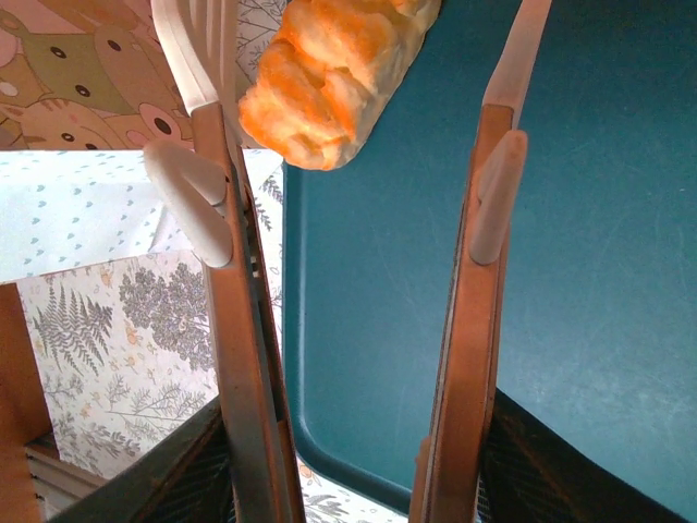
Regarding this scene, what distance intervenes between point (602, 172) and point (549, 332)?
0.251 ft

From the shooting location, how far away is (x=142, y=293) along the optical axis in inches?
14.29

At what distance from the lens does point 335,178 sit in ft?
0.792

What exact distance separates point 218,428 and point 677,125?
0.194m

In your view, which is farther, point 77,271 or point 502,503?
point 77,271

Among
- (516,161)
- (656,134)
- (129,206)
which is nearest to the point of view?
(516,161)

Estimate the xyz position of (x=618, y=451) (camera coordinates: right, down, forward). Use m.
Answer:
(0.127, 0.088, 0.199)

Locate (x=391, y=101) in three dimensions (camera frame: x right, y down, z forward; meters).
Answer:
(0.021, -0.084, 0.217)

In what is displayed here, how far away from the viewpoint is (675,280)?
0.571 feet

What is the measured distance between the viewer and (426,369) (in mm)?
239

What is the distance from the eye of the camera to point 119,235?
0.785ft

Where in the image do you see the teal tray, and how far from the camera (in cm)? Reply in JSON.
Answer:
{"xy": [611, 272], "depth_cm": 18.5}

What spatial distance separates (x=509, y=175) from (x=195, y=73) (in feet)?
0.223

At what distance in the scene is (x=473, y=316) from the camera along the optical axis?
7.5 centimetres

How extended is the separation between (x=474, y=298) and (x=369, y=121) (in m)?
0.150

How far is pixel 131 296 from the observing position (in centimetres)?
37.2

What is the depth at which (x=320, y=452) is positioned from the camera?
29.4 centimetres

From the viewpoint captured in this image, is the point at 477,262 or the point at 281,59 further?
the point at 281,59
